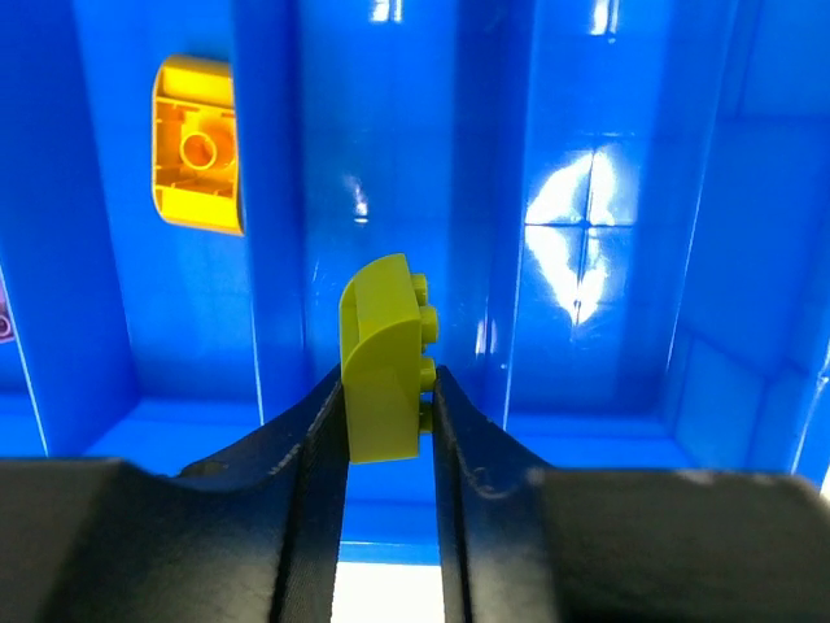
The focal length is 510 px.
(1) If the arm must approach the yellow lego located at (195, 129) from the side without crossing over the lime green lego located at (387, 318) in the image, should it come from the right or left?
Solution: Left
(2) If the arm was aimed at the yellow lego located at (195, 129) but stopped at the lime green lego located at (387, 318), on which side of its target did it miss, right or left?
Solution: Right
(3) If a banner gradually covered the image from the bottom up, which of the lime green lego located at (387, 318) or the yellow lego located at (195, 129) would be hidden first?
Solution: The lime green lego
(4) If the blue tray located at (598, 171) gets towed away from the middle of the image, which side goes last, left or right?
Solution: Left
